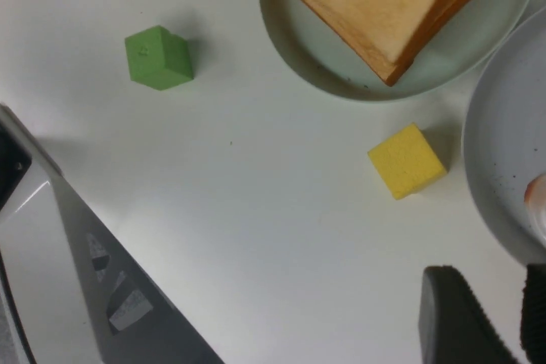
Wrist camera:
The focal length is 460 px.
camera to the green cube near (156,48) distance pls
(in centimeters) 35.0 centimeters
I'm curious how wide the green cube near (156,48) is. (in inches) 1.9 inches
